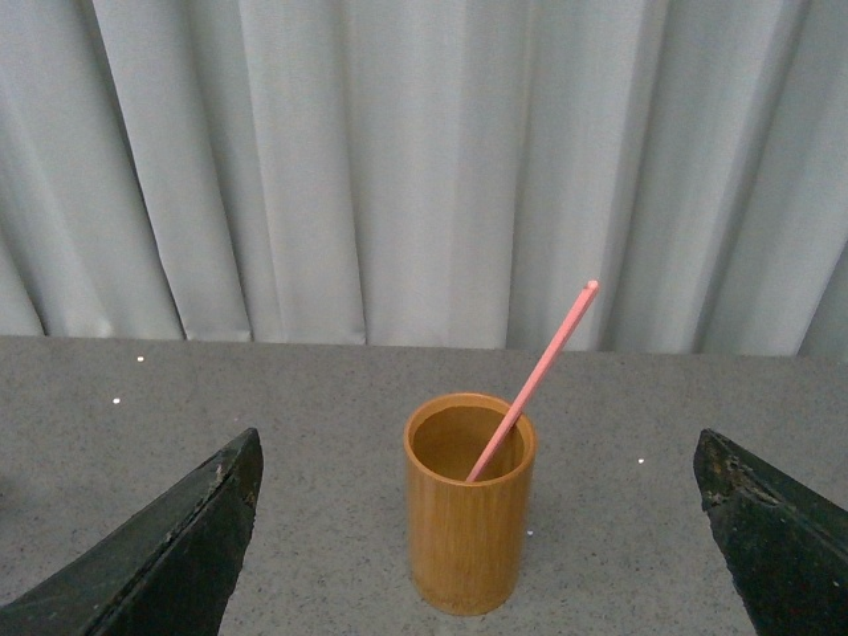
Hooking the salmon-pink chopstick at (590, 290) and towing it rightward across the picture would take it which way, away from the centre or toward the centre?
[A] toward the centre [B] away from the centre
B
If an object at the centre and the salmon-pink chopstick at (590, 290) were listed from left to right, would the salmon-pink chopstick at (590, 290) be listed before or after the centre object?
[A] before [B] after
B
